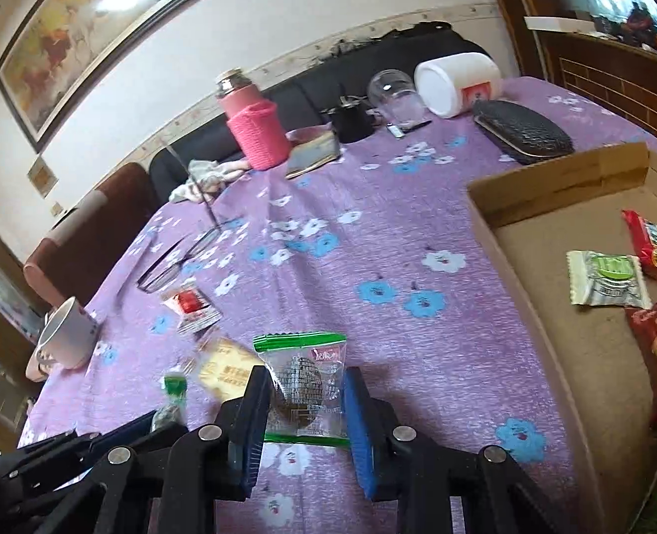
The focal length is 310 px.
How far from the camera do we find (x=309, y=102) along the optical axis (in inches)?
48.59

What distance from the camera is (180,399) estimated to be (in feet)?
0.488

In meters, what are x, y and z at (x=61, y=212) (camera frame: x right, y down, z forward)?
(-2.121, -0.508, 1.740)

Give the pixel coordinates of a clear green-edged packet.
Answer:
(302, 349)

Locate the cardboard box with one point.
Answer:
(556, 180)

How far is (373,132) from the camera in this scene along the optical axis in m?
0.434

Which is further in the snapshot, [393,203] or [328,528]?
[393,203]

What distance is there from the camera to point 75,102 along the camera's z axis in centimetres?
123.9

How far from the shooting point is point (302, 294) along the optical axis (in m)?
0.211

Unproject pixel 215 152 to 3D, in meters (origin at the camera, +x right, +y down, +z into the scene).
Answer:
(-0.554, -0.586, 1.384)

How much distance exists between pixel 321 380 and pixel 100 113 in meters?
2.127

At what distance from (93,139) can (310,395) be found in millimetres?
2211

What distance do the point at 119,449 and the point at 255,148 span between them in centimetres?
48.4

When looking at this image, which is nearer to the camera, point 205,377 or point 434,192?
point 205,377

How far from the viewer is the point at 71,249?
1013 mm

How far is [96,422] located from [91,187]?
2195 mm

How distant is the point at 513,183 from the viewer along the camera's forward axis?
0.556ft

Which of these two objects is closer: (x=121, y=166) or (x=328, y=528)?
(x=328, y=528)

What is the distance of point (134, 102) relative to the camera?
4.427 ft
